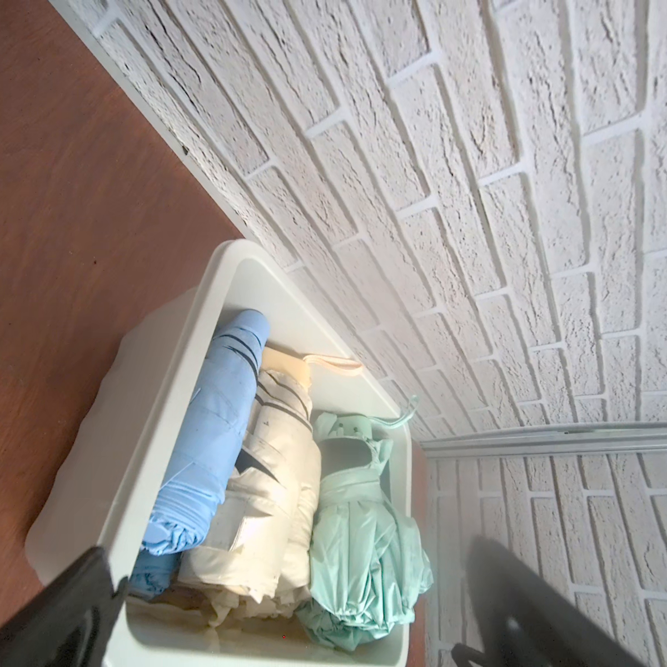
**How far forward is the mint umbrella at (360, 548), measured from the fingertips along where the gripper points? [centimeters]**
13.6 centimeters

**Which way, and how far, should the hand shift sideways to be centered on the folded blue umbrella at (211, 439)? [centimeters]**
left: 4.5 centimeters

**Lateral shift needed to align the end effector with the mint umbrella at (360, 548)? [centimeters]**
right: 5.1 centimeters

**Depth estimate for the folded blue umbrella at (211, 439), please. [centimeters]**
19.7 centimeters

